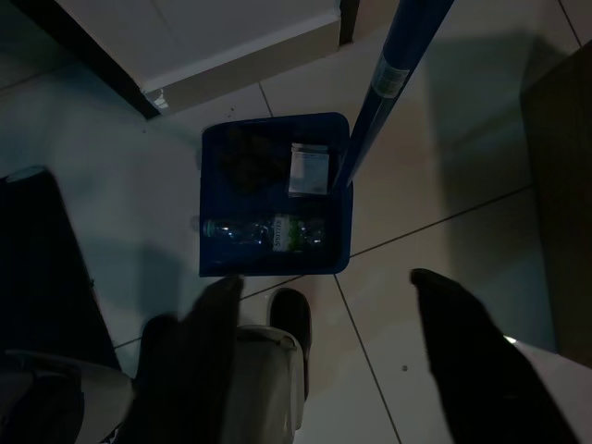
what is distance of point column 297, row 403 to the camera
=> 0.293 m.
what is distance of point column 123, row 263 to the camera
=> 0.672 m.
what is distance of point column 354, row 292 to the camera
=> 0.661 m.
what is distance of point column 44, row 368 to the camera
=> 0.357 m.
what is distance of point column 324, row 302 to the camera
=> 0.664 m.
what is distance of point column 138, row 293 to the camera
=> 0.668 m.
